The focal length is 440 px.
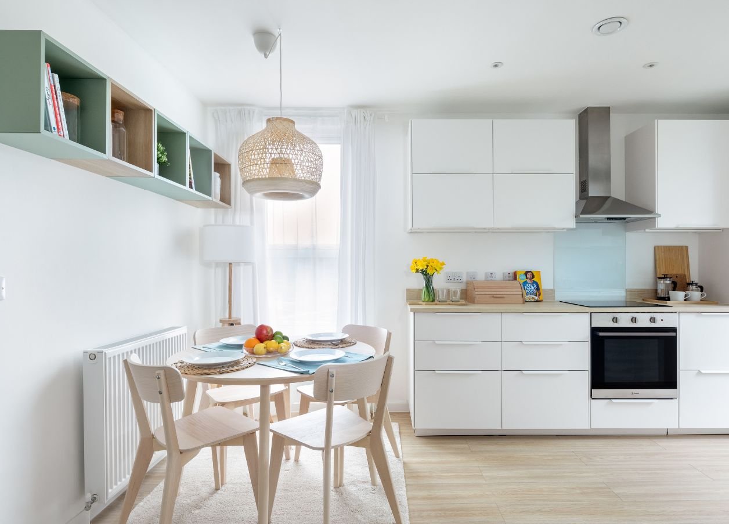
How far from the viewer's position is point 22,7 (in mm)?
1741

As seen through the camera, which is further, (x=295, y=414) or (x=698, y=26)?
(x=295, y=414)

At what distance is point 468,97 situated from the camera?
3.50 metres

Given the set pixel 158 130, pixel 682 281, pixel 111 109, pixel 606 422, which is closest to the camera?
pixel 111 109

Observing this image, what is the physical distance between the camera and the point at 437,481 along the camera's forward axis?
99.9 inches

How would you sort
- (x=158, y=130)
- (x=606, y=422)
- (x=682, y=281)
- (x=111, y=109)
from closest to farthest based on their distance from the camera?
(x=111, y=109) → (x=158, y=130) → (x=606, y=422) → (x=682, y=281)

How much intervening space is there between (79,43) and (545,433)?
3717 millimetres

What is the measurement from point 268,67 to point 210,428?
2.26m

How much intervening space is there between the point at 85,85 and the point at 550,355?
10.4ft

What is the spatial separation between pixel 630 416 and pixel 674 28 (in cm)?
253

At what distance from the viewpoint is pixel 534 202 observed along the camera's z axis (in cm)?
337

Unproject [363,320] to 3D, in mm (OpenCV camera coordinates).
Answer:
(-11, 486, 3641)

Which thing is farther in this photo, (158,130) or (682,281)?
(682,281)

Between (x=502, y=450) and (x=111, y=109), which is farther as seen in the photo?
(x=502, y=450)

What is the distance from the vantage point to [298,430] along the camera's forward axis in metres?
2.06

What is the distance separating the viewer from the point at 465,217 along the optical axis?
338cm

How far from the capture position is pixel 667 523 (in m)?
2.14

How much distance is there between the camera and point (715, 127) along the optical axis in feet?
11.0

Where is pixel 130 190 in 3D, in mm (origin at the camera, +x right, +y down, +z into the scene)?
(-1333, -410, 2509)

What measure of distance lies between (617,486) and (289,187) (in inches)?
96.6

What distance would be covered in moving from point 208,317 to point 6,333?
2055mm

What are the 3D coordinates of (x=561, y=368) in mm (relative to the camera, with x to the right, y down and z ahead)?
(1417, 768, 3153)

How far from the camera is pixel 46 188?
187cm
